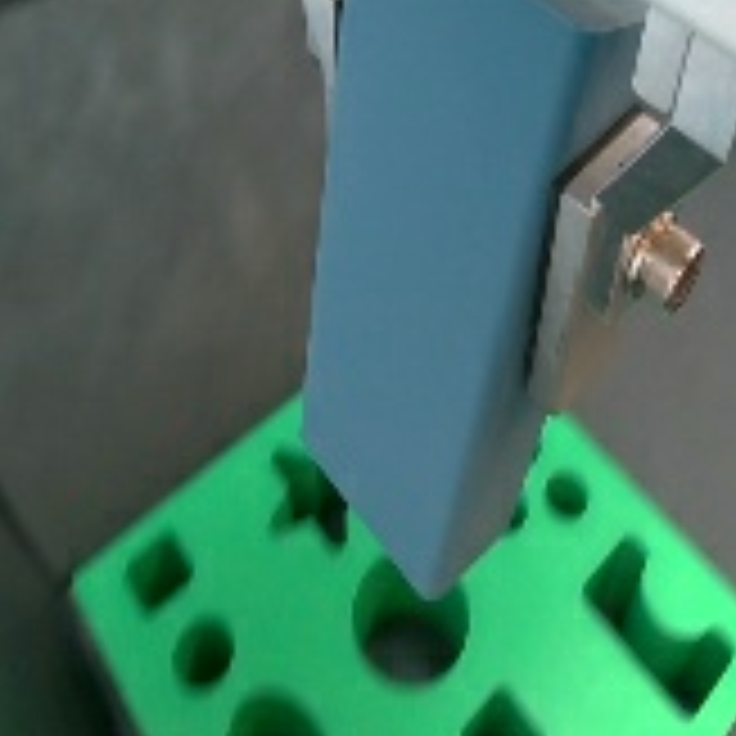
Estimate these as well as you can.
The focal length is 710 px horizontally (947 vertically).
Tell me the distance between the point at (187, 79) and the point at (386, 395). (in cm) 30.3 cm.
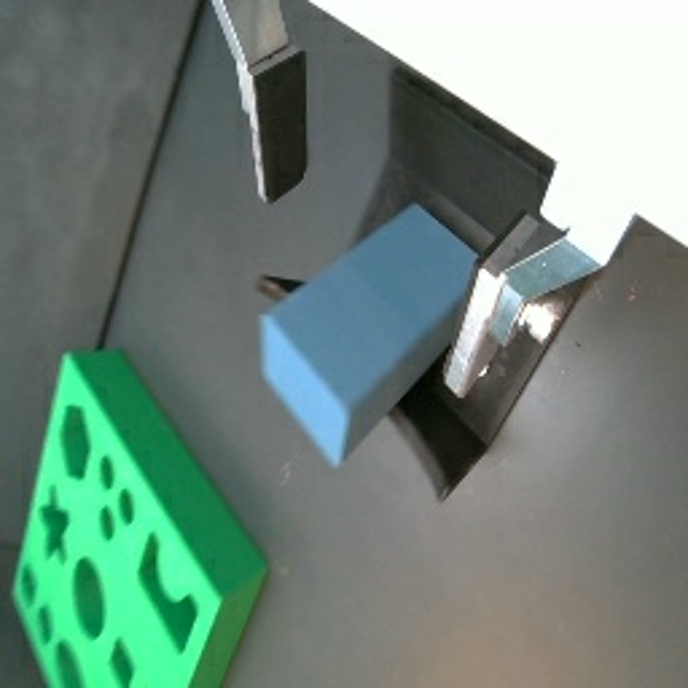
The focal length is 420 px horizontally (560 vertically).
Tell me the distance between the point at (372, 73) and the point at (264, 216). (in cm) 10.6 cm.
